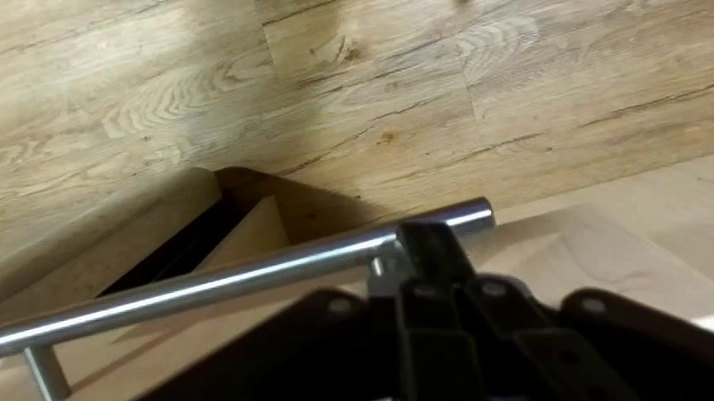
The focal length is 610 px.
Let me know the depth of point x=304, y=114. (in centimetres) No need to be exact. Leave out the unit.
95
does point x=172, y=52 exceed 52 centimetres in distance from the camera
yes
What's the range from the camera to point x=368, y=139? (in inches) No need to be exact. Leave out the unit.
38
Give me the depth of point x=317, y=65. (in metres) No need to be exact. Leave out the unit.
0.94
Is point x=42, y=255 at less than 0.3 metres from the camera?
no
